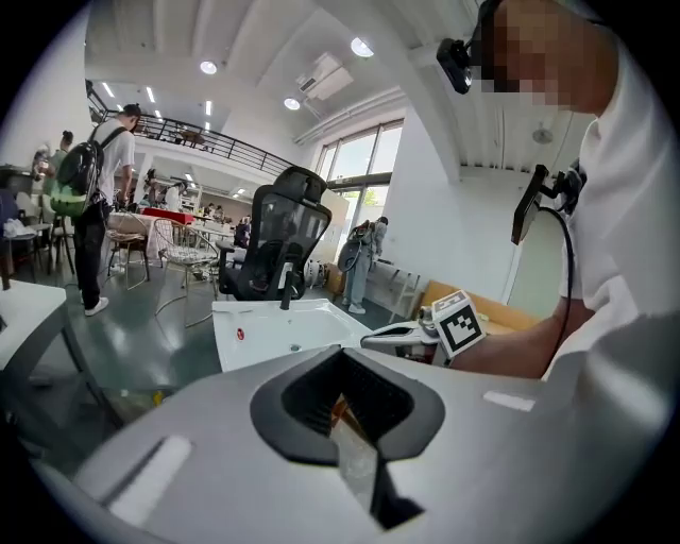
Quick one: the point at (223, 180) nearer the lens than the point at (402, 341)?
no
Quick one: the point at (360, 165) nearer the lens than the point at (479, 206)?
no
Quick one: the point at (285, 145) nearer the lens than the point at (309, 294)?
no
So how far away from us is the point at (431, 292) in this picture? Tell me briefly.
Estimated at 2.28m.
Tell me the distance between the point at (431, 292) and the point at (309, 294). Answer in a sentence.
That's roughly 1.92m.
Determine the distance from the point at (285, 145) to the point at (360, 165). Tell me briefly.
Looks like 3.25m.
